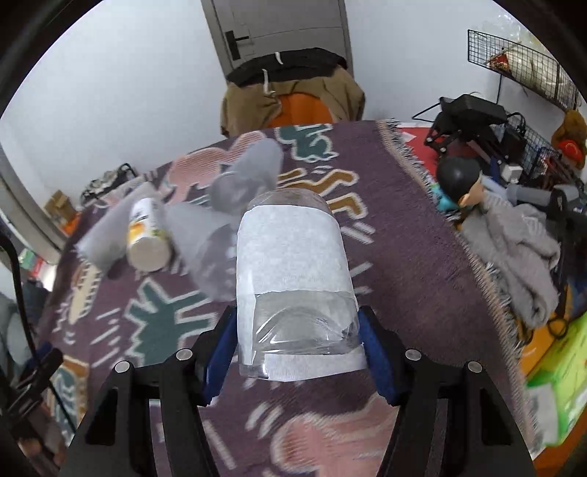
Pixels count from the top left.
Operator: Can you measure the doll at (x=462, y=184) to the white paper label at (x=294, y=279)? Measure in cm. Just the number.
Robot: 23.0
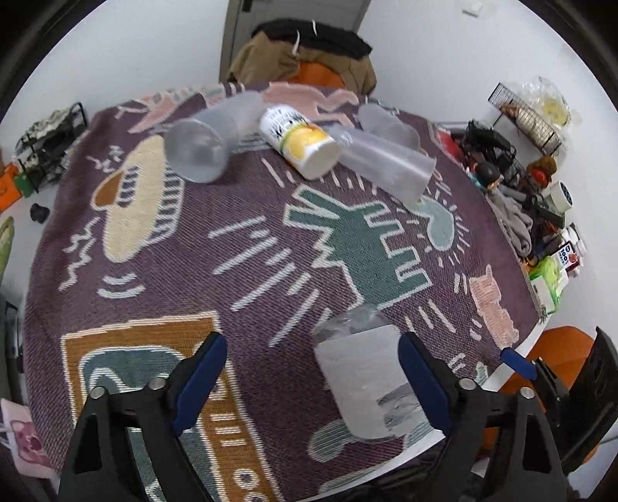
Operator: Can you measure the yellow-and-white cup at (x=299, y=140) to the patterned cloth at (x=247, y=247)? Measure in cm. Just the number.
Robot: 14.4
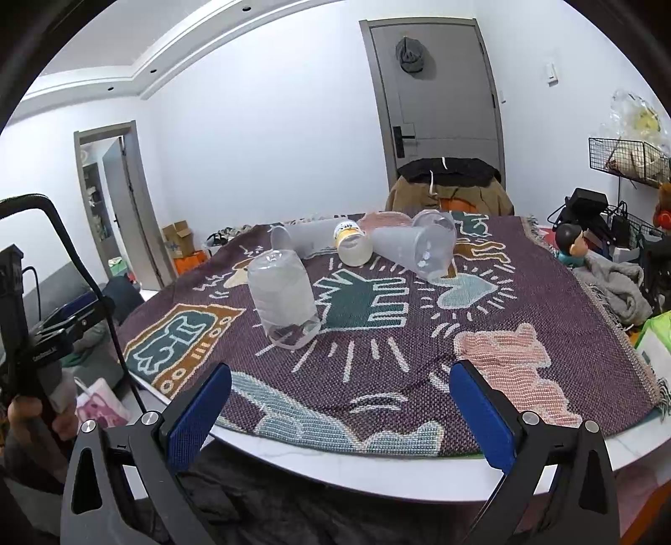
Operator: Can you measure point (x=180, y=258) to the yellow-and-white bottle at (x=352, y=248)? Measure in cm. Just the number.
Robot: 270.5
